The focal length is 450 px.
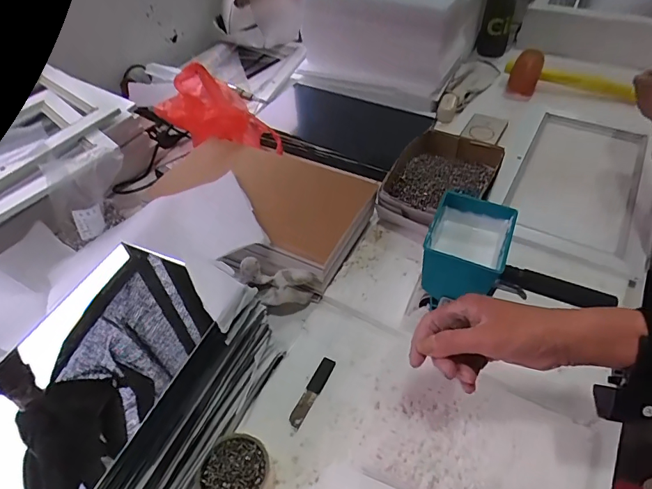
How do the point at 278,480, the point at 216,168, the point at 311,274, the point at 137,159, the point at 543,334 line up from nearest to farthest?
the point at 543,334, the point at 278,480, the point at 311,274, the point at 216,168, the point at 137,159

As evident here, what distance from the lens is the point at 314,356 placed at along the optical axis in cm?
63.9

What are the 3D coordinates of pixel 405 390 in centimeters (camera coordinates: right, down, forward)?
(10.7, 19.5, 59.6)

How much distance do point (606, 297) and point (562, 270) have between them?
0.219 m

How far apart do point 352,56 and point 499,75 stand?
1.266ft

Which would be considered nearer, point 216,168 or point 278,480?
point 278,480

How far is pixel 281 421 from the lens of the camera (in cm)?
57.5

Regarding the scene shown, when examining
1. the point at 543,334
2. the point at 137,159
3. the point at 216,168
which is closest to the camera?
the point at 543,334

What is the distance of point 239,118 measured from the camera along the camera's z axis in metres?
0.947

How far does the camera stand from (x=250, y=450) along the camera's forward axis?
0.528 metres

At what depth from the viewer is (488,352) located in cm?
40.7

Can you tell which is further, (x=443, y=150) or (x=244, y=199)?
(x=443, y=150)

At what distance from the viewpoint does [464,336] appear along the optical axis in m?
0.417

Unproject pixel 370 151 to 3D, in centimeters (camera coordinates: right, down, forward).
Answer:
(12.9, -26.6, 127.7)

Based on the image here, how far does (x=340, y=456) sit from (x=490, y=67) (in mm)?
1047

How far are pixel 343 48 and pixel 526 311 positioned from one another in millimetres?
946

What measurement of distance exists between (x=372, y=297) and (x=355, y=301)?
2.8 cm

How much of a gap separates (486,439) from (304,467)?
22.5 centimetres

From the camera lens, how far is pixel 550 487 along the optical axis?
1.678ft

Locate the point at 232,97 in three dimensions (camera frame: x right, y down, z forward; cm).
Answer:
(-20.6, -32.3, 98.2)

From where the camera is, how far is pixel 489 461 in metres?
0.531

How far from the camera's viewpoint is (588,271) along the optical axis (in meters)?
0.726

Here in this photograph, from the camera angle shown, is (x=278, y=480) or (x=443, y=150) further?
(x=443, y=150)
